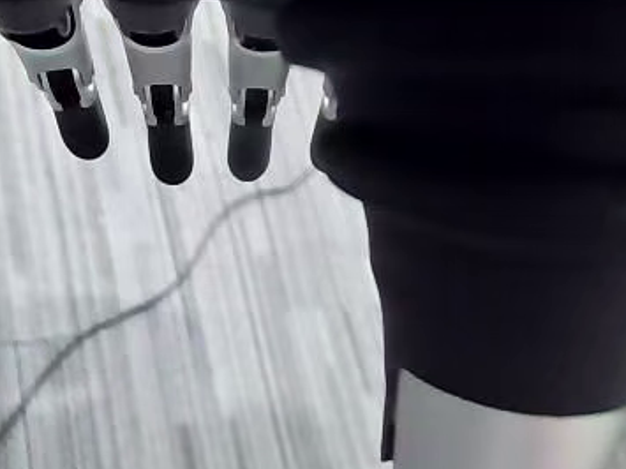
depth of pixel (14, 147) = 26.0 in
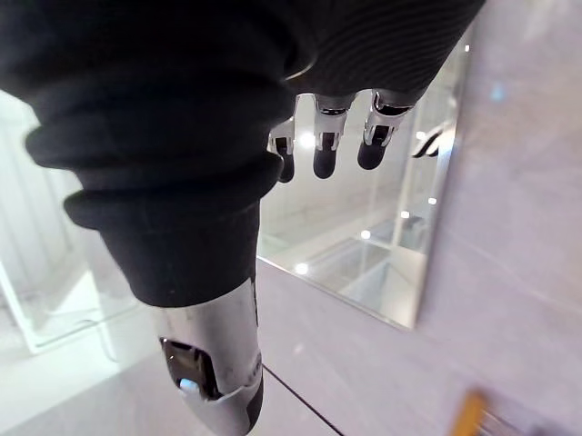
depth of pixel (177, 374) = 2.8 in
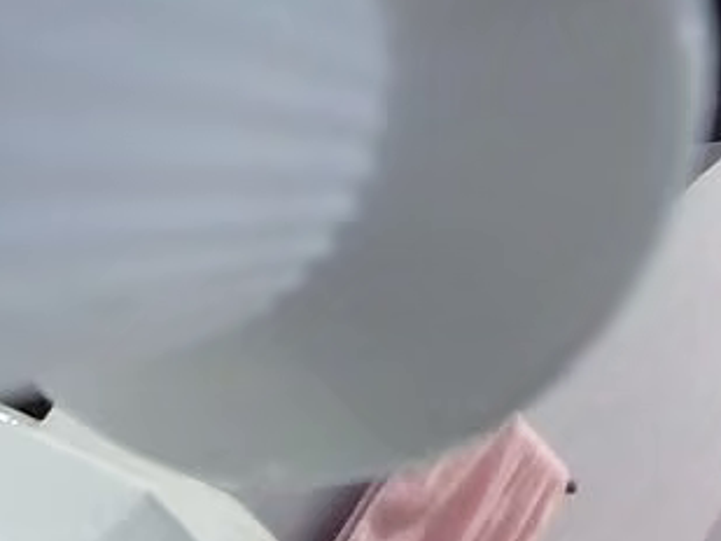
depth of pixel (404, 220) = 2.6 in
